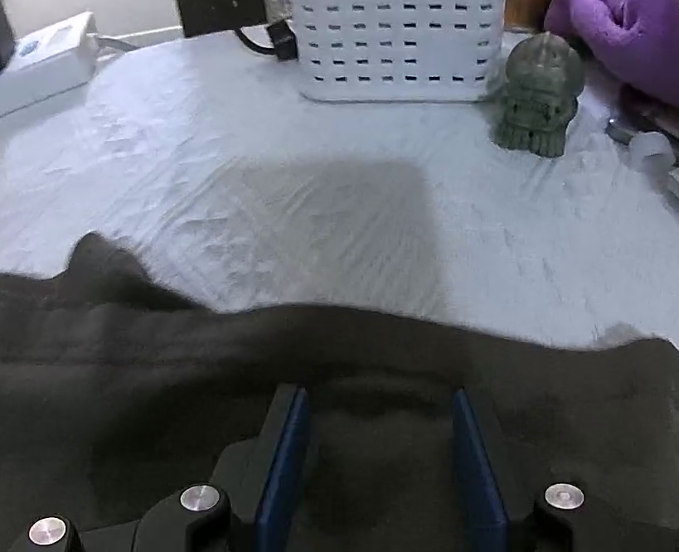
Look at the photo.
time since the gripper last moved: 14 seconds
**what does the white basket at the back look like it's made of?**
white plastic

**How far would I have to move to get from the small grey figurine at pixel (539, 94) to the surface at (134, 6) in a straight line in centimeters?**
about 185.0 cm

**The surface at (134, 6) is it farther from camera than the surface at (175, 274)? (yes/no)**
yes

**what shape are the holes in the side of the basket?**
they're small, elongated slots arranged in rows.

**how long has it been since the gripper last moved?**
it's been 14 seconds since the gripper last moved.

**What's the range from the camera to the surface at (586, 300) in centimeters?**
about 15.9 cm

**Say which is nearer to the lens: the surface at (266, 74) or the small grey figurine at pixel (539, 94).**
the small grey figurine at pixel (539, 94)

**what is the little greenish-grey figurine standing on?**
a white, textured cloth

